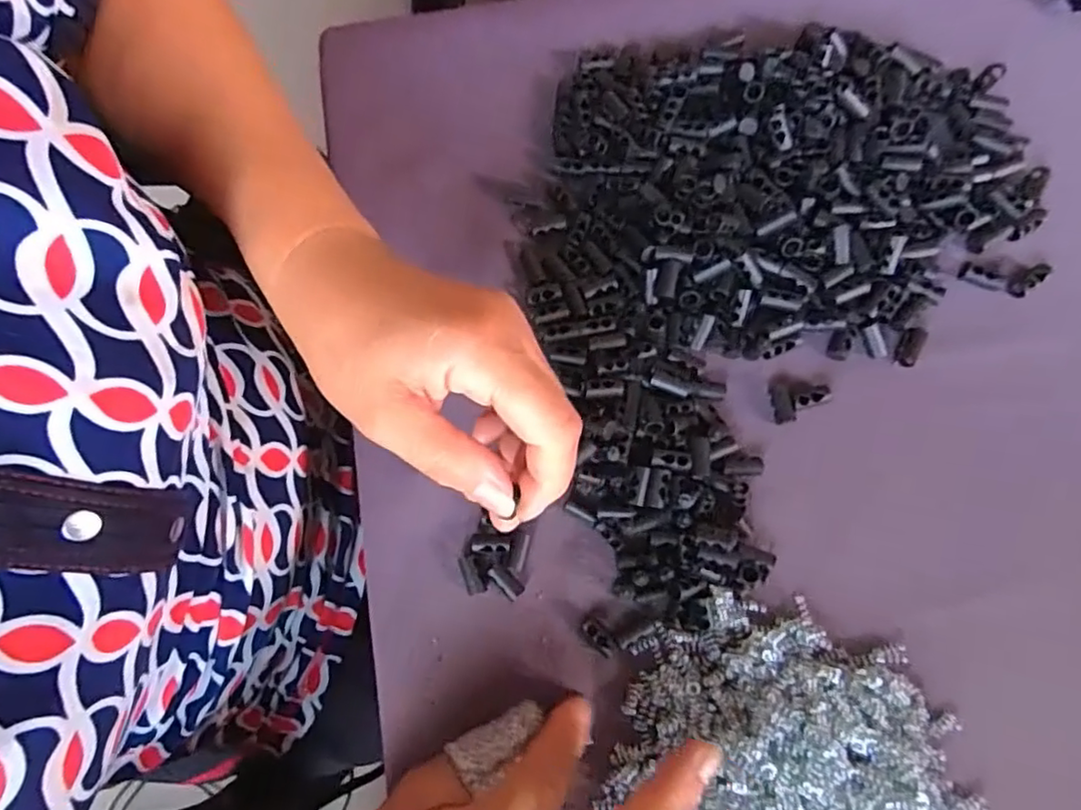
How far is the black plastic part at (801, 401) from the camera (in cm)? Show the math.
Edge pixels: (767, 391), (831, 391)
True span ≈ 3.1 cm
Apparent span = 831 − 767 = 64 px
Focal length ≈ 630 px
Distance from the camera = focal length × true span ÷ apparent span = 630 × 3.1 ÷ 64 = 30.5 cm
